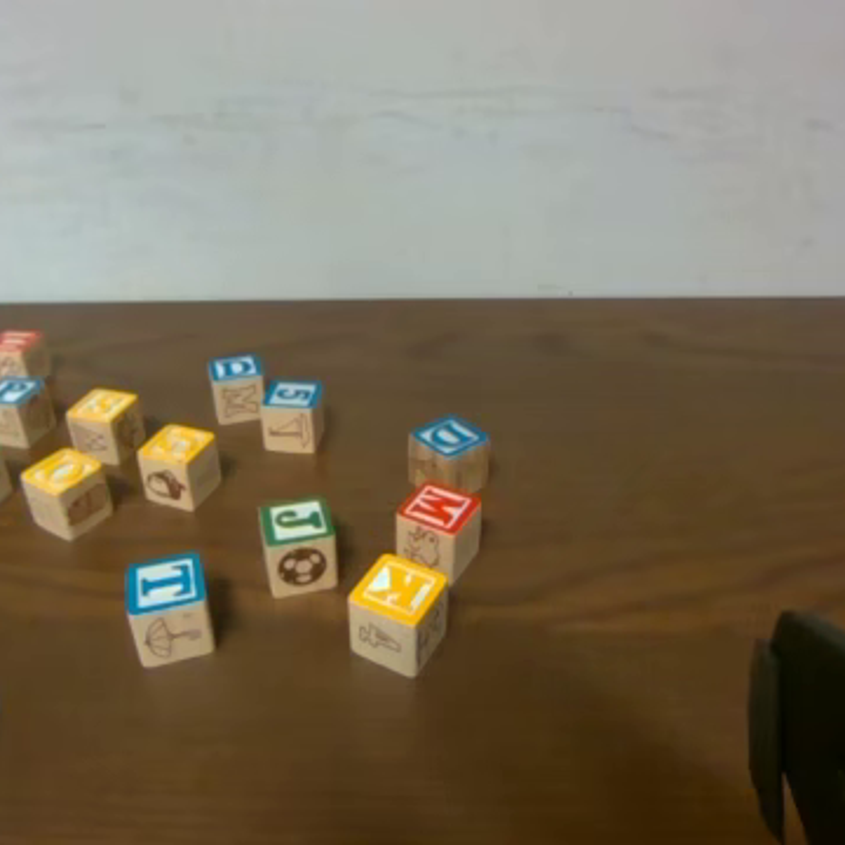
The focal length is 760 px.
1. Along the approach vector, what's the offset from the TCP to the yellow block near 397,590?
Approx. 17.2 cm
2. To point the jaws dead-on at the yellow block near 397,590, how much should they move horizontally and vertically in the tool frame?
Right 1.3 cm, then down 11.4 cm
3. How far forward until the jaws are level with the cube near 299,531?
Approx. 20.8 cm
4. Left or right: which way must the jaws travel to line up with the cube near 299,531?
Left
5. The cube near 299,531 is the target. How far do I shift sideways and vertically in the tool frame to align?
Left 2.8 cm, then down 11.0 cm
